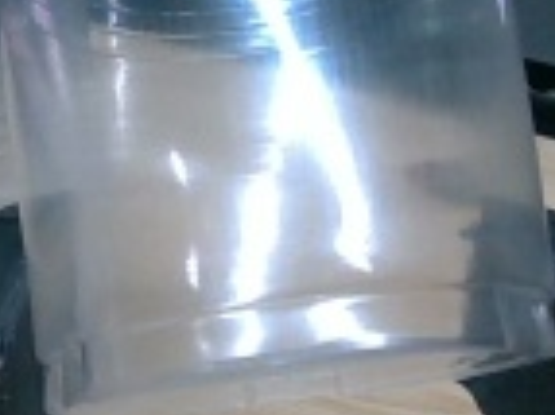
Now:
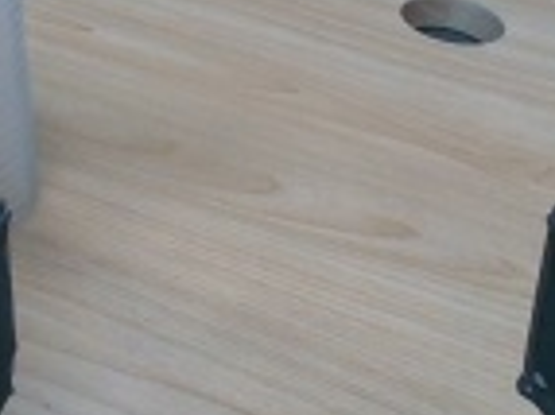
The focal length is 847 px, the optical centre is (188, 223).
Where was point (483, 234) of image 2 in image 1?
hidden
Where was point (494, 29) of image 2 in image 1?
hidden
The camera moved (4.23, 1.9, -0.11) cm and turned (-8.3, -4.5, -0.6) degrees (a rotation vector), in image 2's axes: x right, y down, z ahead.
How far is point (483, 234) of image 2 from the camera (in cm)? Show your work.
Match in image 1: hidden, so can't triangulate
Depth by eye ~ 29.0 cm
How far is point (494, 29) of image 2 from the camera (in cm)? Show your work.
Match in image 1: hidden, so can't triangulate
Depth by eye ~ 41.8 cm
